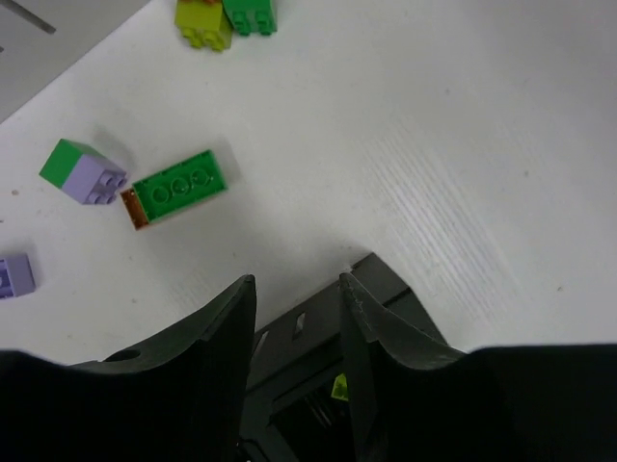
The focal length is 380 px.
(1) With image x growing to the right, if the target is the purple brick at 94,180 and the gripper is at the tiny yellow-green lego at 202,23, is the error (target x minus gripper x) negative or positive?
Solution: Negative
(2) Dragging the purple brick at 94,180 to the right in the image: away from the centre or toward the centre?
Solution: Toward the centre
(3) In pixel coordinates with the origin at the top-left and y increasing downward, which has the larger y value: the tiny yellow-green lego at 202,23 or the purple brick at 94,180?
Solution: The purple brick
